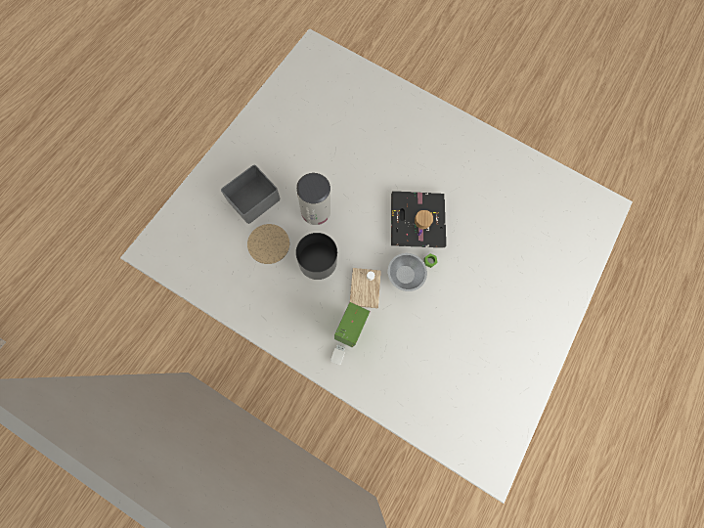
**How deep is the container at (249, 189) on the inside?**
0.046 meters.

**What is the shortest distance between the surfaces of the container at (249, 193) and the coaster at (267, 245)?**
0.019 meters.

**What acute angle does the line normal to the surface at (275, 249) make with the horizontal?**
90 deg.

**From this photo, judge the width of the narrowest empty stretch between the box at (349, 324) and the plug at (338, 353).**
0.006 meters.

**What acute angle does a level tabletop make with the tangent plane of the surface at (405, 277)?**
2 deg.

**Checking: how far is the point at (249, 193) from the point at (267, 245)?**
0.133 meters.

